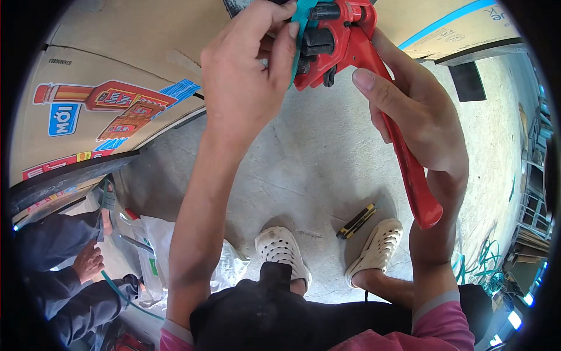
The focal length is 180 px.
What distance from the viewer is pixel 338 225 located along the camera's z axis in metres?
0.504

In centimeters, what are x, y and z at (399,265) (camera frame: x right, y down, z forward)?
(47.1, 35.4, 55.8)

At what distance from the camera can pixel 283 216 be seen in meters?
0.499

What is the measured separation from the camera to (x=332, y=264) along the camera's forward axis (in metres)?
0.538

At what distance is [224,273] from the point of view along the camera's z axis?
47.4cm

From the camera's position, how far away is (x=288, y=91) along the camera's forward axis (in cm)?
43.4

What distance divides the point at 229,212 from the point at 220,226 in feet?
0.943

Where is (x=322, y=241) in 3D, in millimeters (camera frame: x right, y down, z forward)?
(117, 190, 515)

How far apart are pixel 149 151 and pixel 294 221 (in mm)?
509

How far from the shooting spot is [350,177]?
0.475m

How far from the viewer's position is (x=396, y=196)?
49.1 centimetres

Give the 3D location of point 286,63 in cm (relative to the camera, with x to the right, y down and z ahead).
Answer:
(0.2, -9.7, 12.8)

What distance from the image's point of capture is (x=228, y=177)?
171 mm

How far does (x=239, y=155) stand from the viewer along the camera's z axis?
0.532 ft

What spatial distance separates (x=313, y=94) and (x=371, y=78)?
0.350 metres
